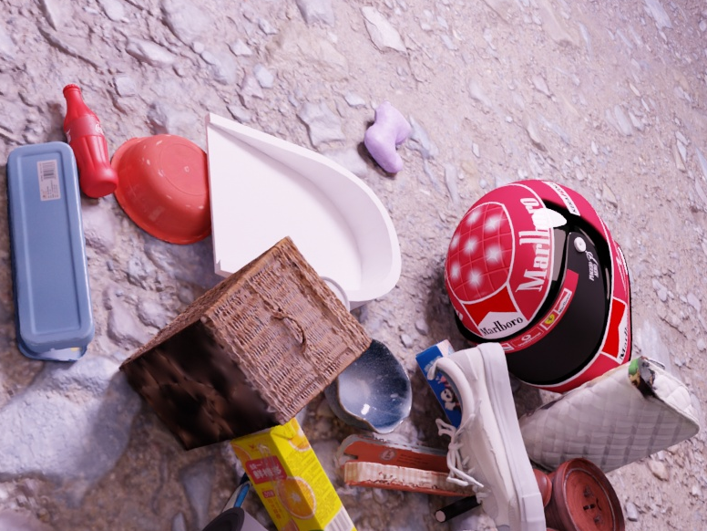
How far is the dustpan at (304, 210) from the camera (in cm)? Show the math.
Opposite edges: (211, 222), (394, 223)
Real span ≈ 20.3 cm
Span in pixels = √((394 − 211)² + (223 − 222)²) = 183 px
Focal length ≈ 840 px
Depth = focal length × real span ÷ span in pixels = 840 × 20.3 ÷ 183 = 93.2 cm
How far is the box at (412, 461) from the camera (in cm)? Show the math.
Opposite edges: (342, 478), (473, 492)
Real span ≈ 14.3 cm
Span in pixels = √((473 − 342)² + (492 − 478)²) = 132 px
Depth = focal length × real span ÷ span in pixels = 840 × 14.3 ÷ 132 = 91.0 cm
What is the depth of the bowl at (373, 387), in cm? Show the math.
Opposite edges: (401, 364), (345, 422)
Real span ≈ 8.7 cm
Span in pixels = √((401 − 345)² + (422 − 364)²) = 81 px
Depth = focal length × real span ÷ span in pixels = 840 × 8.7 ÷ 81 = 90.2 cm
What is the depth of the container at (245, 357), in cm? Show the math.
Opposite edges: (161, 421), (328, 284)
Real span ≈ 18.7 cm
Span in pixels = √((328 − 161)² + (421 − 284)²) = 216 px
Depth = focal length × real span ÷ span in pixels = 840 × 18.7 ÷ 216 = 72.7 cm
